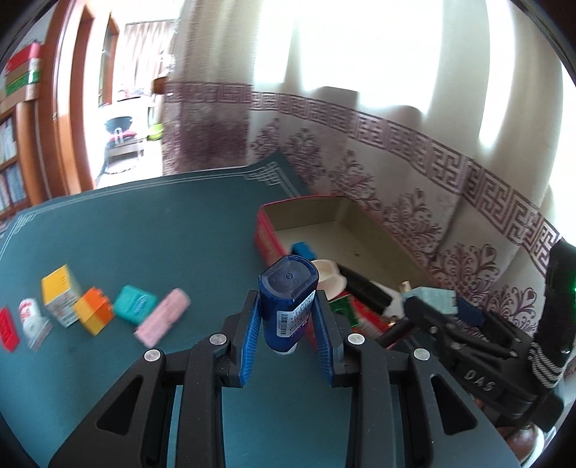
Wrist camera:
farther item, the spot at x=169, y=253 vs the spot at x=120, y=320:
spot at x=169, y=253
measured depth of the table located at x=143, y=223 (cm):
31.8
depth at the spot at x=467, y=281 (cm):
19.7
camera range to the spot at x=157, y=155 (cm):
267.5
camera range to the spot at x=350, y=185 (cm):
36.0
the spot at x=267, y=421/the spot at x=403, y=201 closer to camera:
spot at x=267, y=421
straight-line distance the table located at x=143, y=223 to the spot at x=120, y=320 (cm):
17.9
